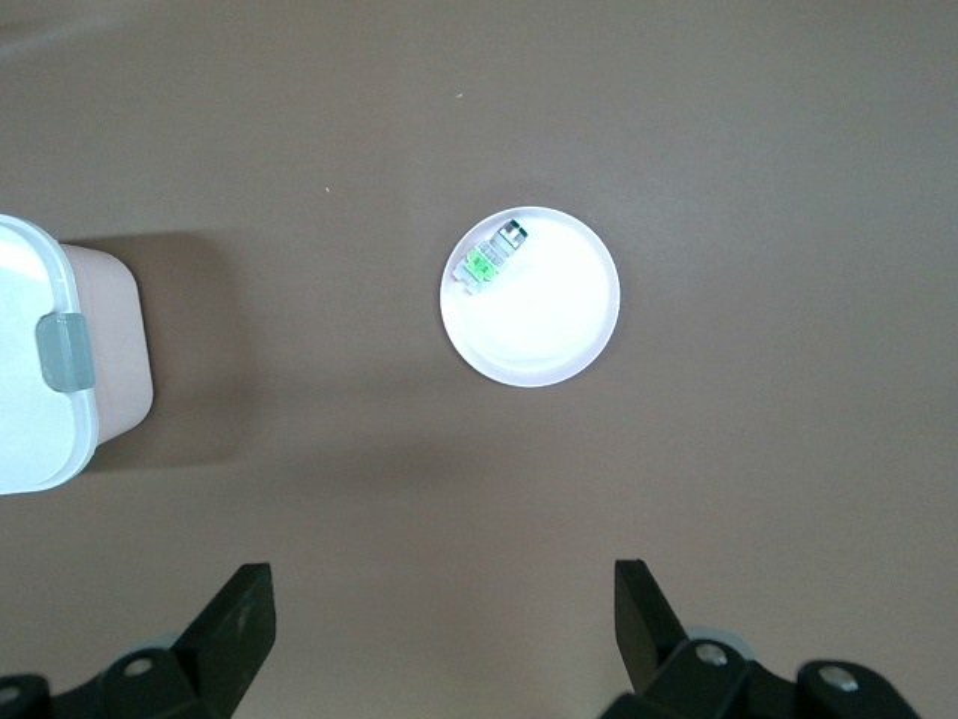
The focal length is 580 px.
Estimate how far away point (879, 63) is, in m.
0.57
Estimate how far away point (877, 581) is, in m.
0.64
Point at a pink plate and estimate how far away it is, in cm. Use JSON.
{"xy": [545, 337], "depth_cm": 61.6}
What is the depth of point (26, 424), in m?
0.49
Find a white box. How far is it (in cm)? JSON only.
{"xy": [30, 435], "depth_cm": 48.8}
